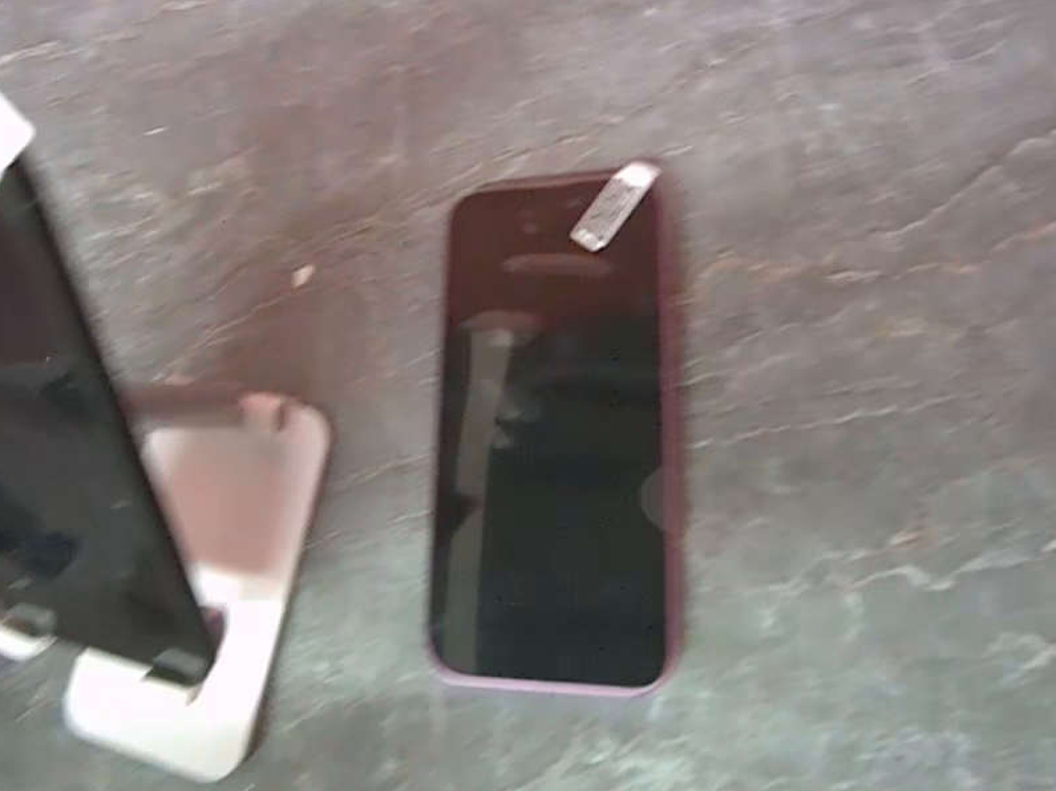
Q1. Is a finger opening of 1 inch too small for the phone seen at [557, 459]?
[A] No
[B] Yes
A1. [B]

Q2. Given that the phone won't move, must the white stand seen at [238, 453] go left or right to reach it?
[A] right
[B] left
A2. [A]

